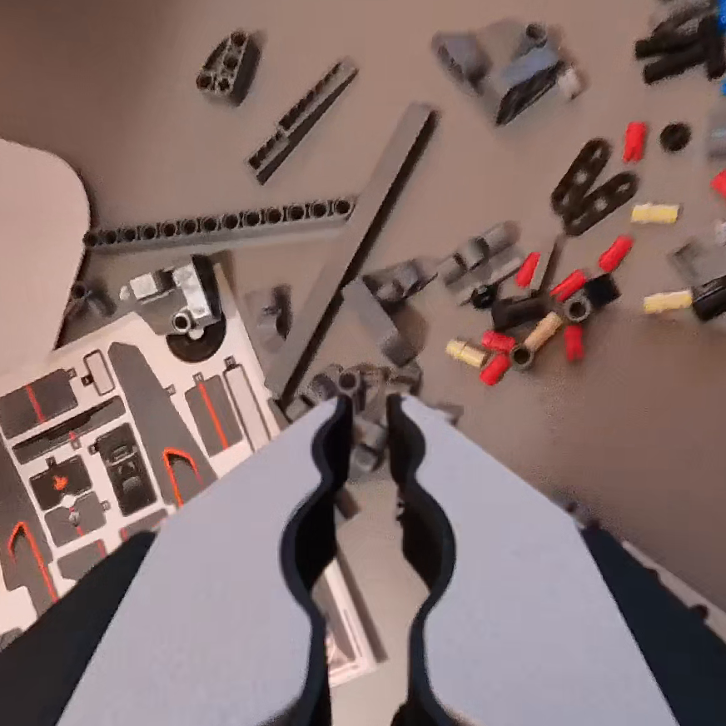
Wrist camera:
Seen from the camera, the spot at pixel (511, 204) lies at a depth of 22.0cm.
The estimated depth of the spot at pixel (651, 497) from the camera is 19.1cm.
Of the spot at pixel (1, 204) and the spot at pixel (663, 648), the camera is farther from the spot at pixel (1, 204).
